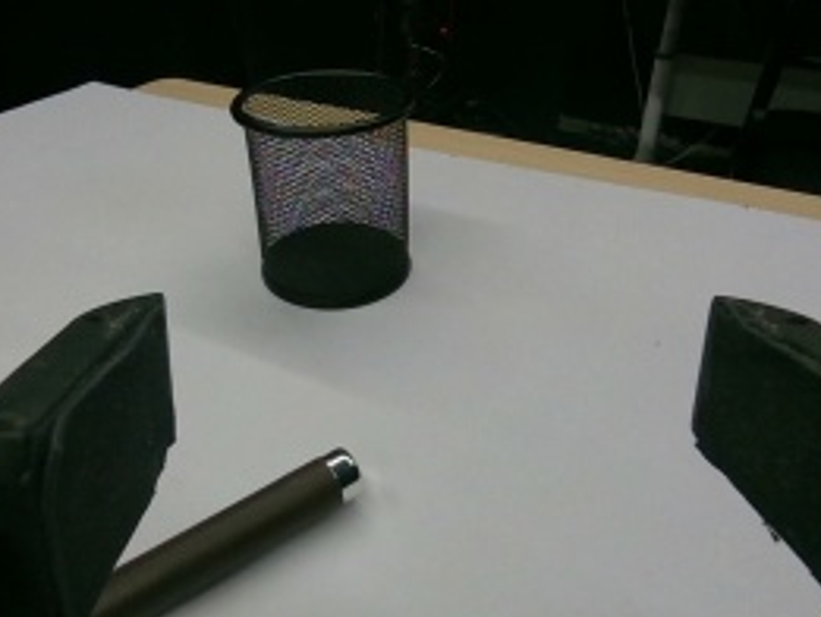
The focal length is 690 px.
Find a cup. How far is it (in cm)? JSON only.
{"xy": [331, 190], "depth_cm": 31.6}
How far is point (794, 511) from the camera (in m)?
0.073
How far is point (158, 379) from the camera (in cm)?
9.1
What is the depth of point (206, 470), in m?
0.265
